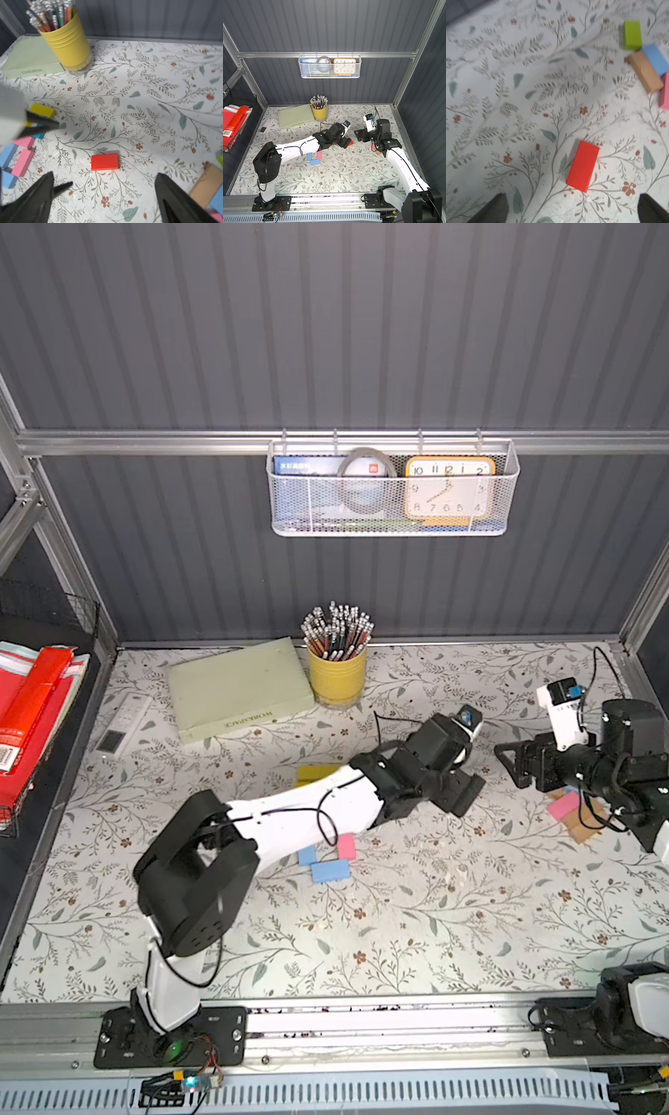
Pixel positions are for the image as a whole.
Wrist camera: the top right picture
Measured across, the red block located at (582, 165) comes to 1.1 inches.
From the viewpoint of this photo, the red block located at (582, 165) is 8.4 inches away.
